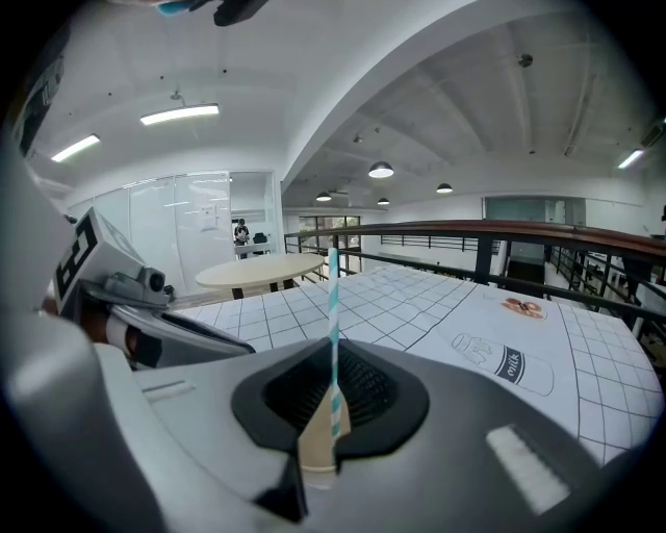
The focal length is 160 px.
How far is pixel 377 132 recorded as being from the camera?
3099mm

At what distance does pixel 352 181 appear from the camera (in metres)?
6.26

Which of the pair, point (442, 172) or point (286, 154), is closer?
point (286, 154)

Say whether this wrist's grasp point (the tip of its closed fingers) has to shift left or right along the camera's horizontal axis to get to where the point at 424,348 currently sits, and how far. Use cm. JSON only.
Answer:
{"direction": "right", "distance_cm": 16.3}

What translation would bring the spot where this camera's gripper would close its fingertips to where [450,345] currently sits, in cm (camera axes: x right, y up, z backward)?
(21.4, -9.2, -12.0)

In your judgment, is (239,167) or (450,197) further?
(450,197)

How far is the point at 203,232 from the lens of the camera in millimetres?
2521

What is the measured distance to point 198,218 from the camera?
2.43 meters

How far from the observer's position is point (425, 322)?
0.31 meters

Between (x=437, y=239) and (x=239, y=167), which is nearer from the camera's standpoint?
(x=239, y=167)

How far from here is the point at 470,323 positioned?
0.883ft

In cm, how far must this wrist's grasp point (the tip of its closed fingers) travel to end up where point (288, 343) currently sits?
21.5

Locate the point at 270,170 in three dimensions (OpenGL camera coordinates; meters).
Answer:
(-1.367, 1.983, -2.897)

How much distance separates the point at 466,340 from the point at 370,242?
27.722 feet

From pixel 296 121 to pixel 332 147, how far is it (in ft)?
6.43

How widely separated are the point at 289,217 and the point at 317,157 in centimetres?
270.2

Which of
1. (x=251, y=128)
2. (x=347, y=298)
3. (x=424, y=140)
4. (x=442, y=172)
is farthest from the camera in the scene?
(x=442, y=172)

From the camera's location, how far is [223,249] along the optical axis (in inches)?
109.01

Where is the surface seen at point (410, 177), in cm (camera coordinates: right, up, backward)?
(319.1, 365.4, -577.3)

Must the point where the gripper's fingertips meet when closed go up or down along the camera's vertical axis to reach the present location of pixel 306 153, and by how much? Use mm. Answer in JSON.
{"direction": "up", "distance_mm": 1667}

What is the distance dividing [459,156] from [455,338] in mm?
6311

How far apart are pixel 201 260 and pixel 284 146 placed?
298.1cm

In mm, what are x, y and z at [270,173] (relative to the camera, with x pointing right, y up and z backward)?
(-1391, 1951, -2968)

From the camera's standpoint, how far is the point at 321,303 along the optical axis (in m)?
0.44

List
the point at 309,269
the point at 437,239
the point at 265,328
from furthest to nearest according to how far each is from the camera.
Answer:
the point at 437,239
the point at 309,269
the point at 265,328

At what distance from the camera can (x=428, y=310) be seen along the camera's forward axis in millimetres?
348

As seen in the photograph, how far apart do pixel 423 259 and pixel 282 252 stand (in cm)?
579.6
